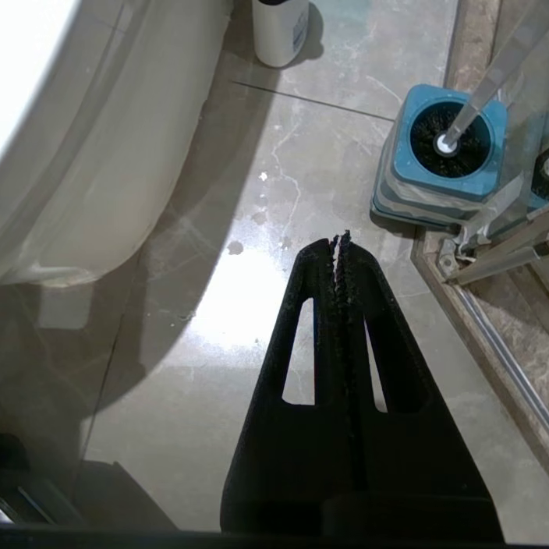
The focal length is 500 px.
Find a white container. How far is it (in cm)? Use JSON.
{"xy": [279, 40], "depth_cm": 60.7}
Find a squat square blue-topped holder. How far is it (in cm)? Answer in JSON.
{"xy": [473, 185], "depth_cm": 47.0}
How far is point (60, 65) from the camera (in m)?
0.255
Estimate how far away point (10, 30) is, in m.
0.249
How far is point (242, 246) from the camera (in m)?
0.635
